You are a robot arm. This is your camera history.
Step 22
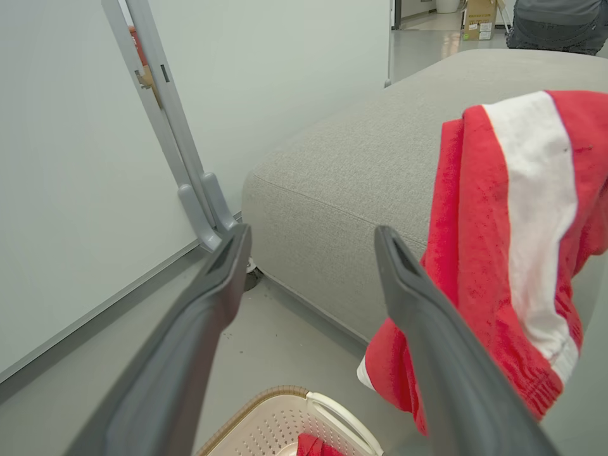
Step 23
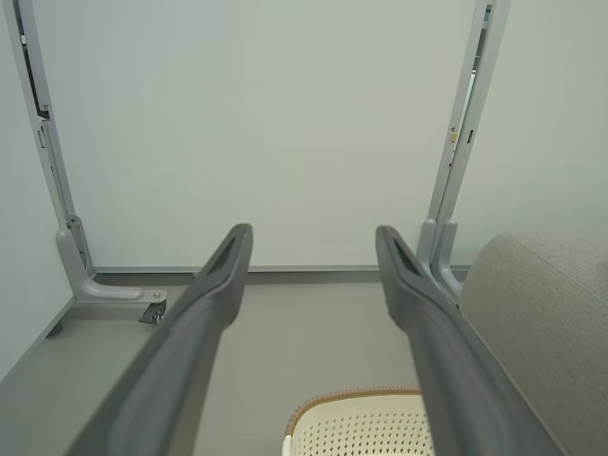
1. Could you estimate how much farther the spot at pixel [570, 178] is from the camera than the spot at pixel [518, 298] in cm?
Around 33.2 cm
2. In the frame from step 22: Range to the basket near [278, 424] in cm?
Around 45.9 cm
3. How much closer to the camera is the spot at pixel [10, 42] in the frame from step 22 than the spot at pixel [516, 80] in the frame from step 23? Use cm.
31.4 cm
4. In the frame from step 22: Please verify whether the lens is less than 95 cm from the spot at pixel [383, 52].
No
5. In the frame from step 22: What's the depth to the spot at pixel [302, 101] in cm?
Around 95.7 cm
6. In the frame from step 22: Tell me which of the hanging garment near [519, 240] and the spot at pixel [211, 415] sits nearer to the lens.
The hanging garment near [519, 240]
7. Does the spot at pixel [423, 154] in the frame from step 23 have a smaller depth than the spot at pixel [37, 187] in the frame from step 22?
No
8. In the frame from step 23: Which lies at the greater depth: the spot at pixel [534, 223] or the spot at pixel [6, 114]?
The spot at pixel [534, 223]
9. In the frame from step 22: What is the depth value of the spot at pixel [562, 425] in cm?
Around 47.6 cm
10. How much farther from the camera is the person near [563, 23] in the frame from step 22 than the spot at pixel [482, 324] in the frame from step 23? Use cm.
73.9 cm
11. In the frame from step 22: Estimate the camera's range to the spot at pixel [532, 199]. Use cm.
Around 14.5 cm
